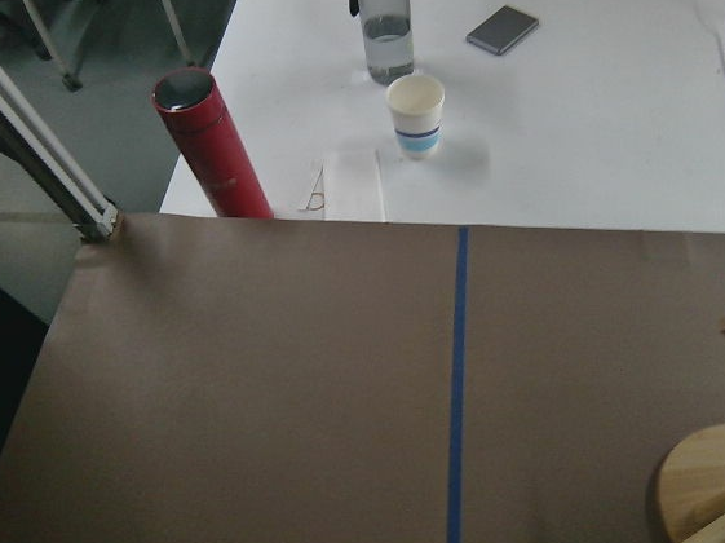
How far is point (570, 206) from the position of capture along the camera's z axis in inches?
28.28

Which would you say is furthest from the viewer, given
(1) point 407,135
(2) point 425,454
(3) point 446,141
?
(3) point 446,141

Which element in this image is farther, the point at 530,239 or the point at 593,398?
the point at 530,239

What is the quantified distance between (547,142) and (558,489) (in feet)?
1.545

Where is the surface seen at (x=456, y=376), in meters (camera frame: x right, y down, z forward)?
(0.081, 0.091, 0.517)

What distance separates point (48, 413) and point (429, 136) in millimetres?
508

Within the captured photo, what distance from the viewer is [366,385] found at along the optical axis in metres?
0.522

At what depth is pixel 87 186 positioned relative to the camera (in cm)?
59.3

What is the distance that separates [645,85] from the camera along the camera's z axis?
0.815 metres

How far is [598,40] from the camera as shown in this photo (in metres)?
0.876

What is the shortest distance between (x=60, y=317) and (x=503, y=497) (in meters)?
0.446

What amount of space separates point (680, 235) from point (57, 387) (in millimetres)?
598

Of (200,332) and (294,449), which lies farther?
(200,332)

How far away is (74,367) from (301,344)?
8.43 inches

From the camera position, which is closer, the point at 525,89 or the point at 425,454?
the point at 425,454

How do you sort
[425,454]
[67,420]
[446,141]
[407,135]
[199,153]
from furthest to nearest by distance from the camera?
[446,141] > [407,135] > [199,153] > [67,420] > [425,454]

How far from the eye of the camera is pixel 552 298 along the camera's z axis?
1.797 feet

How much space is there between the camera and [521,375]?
20.15 inches

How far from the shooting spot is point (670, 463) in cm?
45.3

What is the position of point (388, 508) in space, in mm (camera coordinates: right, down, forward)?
(20, 184, 467)

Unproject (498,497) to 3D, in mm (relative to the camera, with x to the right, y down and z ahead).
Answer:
(104, 173, 461)

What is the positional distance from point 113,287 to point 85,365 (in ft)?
0.273

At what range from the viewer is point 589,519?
0.446m
